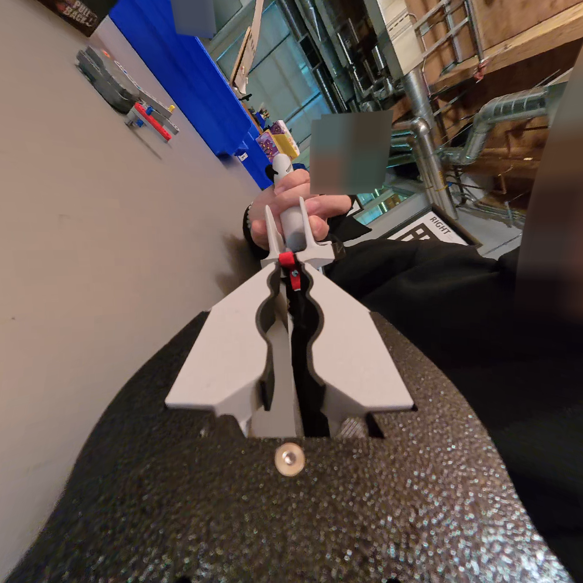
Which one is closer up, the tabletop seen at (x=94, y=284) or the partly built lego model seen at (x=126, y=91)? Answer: The tabletop
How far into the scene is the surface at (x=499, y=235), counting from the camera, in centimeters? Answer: 326.0 centimeters
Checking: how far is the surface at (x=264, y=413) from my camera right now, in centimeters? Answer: 19.0 centimeters
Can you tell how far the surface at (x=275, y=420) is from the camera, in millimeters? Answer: 196 millimeters
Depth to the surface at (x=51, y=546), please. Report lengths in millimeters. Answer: 42 millimeters
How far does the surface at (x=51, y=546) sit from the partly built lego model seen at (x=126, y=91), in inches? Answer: 13.5 inches
